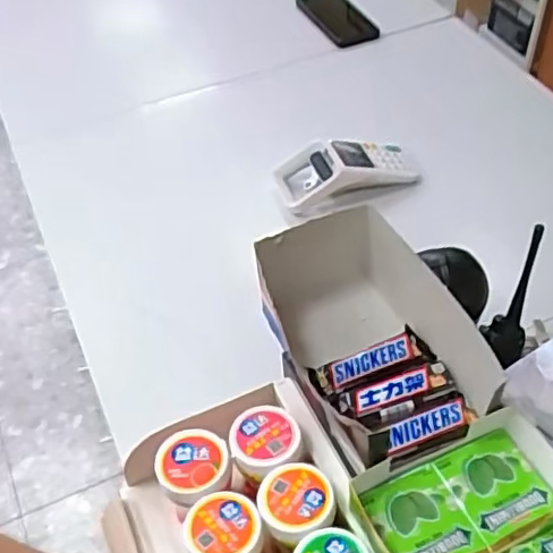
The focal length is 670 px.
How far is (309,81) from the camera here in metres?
1.128

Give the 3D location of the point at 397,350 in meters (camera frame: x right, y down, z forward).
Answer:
(0.100, 0.061, 0.542)

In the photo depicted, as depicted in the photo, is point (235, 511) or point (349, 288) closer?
point (235, 511)

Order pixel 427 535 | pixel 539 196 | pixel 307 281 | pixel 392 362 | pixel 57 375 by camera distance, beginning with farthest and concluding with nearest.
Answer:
pixel 57 375
pixel 539 196
pixel 307 281
pixel 392 362
pixel 427 535

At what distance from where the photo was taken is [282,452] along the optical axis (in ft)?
1.590

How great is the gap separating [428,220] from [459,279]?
0.298m

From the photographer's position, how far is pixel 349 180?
2.700ft

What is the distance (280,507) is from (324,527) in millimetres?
34

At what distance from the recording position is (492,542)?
42.0 cm

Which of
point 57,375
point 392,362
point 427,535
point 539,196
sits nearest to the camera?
point 427,535

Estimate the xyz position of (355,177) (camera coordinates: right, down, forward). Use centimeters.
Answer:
(9.6, -11.7, 82.4)

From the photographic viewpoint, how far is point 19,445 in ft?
5.200

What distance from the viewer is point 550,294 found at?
0.813m

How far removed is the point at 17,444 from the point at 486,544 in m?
1.406

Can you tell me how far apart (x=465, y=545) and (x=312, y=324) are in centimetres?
24.0

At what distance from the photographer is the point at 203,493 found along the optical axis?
468 millimetres

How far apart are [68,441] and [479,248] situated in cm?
112.4

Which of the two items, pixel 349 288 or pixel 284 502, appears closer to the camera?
pixel 284 502

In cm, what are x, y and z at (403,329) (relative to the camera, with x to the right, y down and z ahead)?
(10.8, 4.5, 55.8)

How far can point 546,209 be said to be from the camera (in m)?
0.812

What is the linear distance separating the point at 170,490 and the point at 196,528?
0.041 metres

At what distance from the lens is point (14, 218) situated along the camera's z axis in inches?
83.97

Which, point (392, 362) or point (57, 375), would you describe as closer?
point (392, 362)
